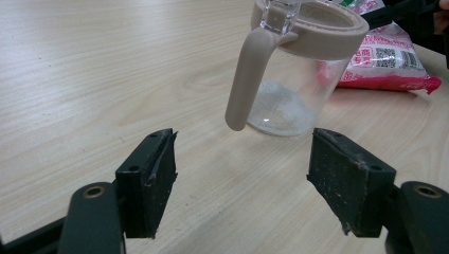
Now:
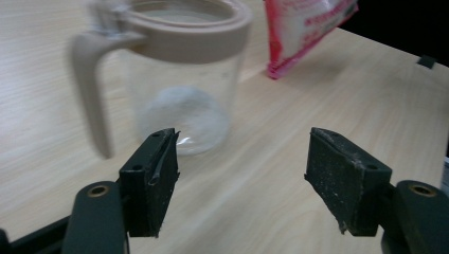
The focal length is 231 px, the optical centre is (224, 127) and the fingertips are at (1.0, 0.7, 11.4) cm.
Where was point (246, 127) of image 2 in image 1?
[327, 118]
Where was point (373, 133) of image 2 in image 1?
[440, 137]
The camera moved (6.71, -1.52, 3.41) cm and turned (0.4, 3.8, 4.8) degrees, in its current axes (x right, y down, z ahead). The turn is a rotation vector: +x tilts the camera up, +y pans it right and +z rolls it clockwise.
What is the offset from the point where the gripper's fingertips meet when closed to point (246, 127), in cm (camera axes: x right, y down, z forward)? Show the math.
In image 1: (327, 118)
Lens distortion: small
With the camera's turn undone = (327, 118) rotated by (-0.4, -3.8, -4.8) degrees = (308, 112)
Disparity in x = 308 − 246 = 62 px
Pixels from centre = 308 − 224 = 84 px
Depth = (focal length × move right − pixels from centre × move ahead) ÷ disparity = (231 × 6.71 − 84 × 3.41) ÷ 62 = (1550.01 − 286.44) ÷ 62 = 1263.57 ÷ 62 = 20.4 cm
Right of the camera = (x − centre x) × depth ÷ focal length = (246 − 224) × 20.4 ÷ 231 = 1.9 cm
Down from the camera = (y − centre y) × depth ÷ focal length = (127 − 127) × 20.4 ÷ 231 = 0.0 cm
Offset = (right, down, depth) − fingertips = (1.9, 0.0, 20.4) − (1.0, 0.7, 11.4) = (0.9, -0.7, 9.0) cm
Between the fingers? no
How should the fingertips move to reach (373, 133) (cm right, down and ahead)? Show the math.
In image 1: (440, 137)
Lens distortion: small
With the camera's turn undone = (440, 137) rotated by (-0.4, -3.8, -4.8) degrees = (413, 122)
Disparity in x = 413 − 373 = 40 px
Pixels from centre = 413 − 224 = 189 px
Depth = (focal length × move right − pixels from centre × move ahead) ÷ disparity = (231 × 6.71 − 189 × 3.41) ÷ 40 = (1550.01 − 644.49) ÷ 40 = 905.52 ÷ 40 = 22.6 cm
Right of the camera ≈ 14.7 cm
Down from the camera ≈ 0.7 cm
Offset = (right, down, depth) − fingertips = (14.7, 0.7, 22.6) − (1.0, 0.7, 11.4) = (13.7, 0.0, 11.2) cm
Between the fingers? no
